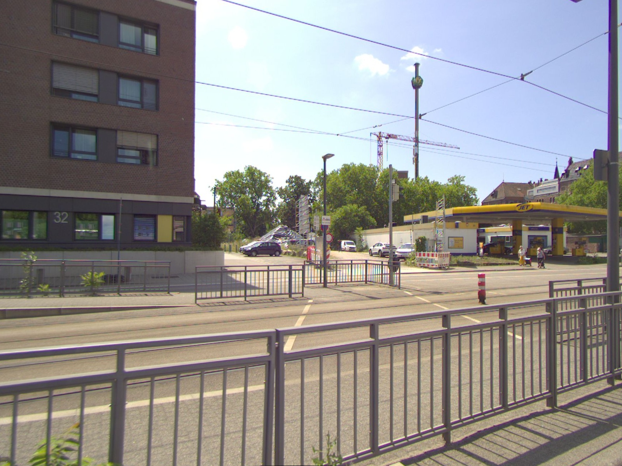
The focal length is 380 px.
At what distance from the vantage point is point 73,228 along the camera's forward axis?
745 inches

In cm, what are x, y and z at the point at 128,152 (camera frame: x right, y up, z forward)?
(-973, 413, 2015)

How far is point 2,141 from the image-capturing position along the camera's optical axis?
1731cm

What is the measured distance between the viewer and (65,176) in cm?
1846

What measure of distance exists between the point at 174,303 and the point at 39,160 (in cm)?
1369

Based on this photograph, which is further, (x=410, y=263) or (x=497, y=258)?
(x=497, y=258)

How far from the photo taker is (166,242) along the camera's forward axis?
65.2 feet

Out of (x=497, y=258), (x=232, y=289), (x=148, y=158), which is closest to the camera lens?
(x=232, y=289)

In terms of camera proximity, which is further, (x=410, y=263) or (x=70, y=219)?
(x=410, y=263)

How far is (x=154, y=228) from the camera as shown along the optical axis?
2055 centimetres

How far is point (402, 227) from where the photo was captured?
43125 millimetres

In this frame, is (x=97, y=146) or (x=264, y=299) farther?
(x=97, y=146)

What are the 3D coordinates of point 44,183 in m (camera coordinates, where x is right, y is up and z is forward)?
(-12.76, 2.28, 18.07)

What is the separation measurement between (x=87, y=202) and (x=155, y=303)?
1247 cm

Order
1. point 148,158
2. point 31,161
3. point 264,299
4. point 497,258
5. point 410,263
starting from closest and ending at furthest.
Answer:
point 264,299 → point 31,161 → point 148,158 → point 410,263 → point 497,258

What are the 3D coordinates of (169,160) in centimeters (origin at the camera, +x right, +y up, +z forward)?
(-775, 384, 2078)

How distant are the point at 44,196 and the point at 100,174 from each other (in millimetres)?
2641

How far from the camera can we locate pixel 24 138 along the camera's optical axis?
17.7m

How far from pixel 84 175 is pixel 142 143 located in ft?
10.7

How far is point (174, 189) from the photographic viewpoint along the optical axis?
68.4 feet

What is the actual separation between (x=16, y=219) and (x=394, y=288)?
57.9ft

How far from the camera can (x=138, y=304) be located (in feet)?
30.3

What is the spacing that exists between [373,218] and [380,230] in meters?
17.3
